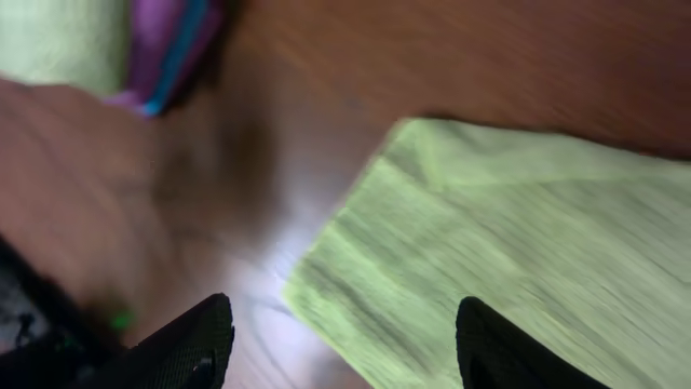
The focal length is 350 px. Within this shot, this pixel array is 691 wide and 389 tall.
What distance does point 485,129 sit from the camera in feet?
0.94

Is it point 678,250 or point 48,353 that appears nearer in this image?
point 678,250

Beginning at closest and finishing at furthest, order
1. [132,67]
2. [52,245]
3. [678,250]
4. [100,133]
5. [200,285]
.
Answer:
1. [678,250]
2. [132,67]
3. [200,285]
4. [100,133]
5. [52,245]

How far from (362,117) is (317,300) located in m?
0.18

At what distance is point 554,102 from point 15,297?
2.037ft

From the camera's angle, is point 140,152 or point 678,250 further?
point 140,152

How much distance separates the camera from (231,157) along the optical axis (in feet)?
1.17

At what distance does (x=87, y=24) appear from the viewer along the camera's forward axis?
0.27 meters

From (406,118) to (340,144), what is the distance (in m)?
0.06

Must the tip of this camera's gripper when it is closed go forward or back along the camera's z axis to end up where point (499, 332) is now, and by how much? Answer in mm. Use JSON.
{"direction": "back", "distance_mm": 23}

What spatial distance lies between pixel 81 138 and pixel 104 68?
0.584ft

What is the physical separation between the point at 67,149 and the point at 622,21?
1.870 ft

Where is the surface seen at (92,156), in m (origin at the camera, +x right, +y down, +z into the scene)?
(-0.295, -0.043, 0.409)

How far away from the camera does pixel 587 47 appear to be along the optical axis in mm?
265

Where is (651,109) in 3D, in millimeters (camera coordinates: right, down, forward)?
(227, -61, 255)

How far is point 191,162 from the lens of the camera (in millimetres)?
370

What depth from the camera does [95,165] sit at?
40.8 centimetres

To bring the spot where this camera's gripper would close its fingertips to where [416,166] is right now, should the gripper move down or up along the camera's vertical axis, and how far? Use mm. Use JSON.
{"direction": "up", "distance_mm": 57}

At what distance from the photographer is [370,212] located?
1.039 feet

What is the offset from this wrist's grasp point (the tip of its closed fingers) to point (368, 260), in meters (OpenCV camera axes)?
(0.024, 0.027, 0.223)

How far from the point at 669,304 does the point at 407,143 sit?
0.23 meters

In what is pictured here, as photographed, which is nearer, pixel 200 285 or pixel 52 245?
pixel 200 285

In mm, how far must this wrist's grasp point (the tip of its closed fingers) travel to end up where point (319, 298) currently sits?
247

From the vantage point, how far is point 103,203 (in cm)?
40.7

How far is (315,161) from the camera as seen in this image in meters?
0.33

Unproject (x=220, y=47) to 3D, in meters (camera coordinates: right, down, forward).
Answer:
(-0.124, -0.149, 0.356)

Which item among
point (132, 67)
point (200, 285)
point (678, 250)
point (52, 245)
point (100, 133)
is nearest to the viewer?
point (678, 250)
